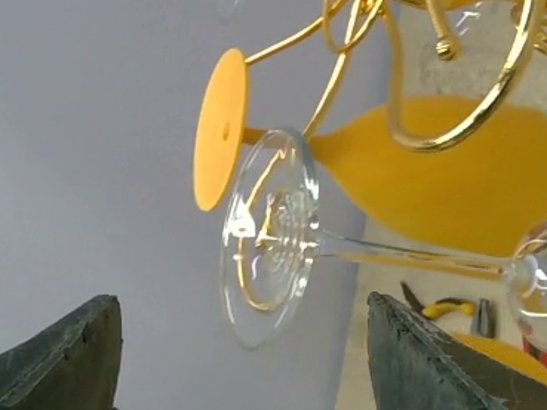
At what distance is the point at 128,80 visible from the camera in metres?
0.794

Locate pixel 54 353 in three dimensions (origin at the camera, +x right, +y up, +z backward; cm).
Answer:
(-3.4, -2.3, -10.0)

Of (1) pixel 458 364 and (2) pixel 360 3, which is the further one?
(2) pixel 360 3

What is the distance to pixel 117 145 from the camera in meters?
0.795

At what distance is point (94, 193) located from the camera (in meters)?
0.789

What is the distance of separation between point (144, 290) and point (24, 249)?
0.509 ft

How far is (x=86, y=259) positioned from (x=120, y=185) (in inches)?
3.97

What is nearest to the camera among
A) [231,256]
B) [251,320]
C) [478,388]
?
[478,388]

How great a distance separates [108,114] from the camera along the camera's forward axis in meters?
0.789

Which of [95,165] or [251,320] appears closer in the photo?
[251,320]

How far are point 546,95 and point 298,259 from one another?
18.85 inches

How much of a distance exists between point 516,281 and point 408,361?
165 millimetres

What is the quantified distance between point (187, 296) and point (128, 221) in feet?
0.409

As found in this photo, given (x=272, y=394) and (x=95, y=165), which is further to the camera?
(x=272, y=394)

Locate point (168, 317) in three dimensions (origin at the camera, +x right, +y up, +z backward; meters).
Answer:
(-0.136, -0.145, -0.826)

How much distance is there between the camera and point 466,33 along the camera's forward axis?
73.4cm

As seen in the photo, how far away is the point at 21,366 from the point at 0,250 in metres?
0.725

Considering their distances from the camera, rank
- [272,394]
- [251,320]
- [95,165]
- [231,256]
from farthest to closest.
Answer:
[272,394] → [95,165] → [231,256] → [251,320]

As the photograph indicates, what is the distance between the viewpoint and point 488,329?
616 millimetres

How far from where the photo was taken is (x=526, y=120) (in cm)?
32.2

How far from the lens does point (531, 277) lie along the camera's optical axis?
0.255 m

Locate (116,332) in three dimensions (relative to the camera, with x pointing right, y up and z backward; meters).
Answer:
(-0.034, -0.028, -0.138)

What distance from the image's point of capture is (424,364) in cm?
10.0
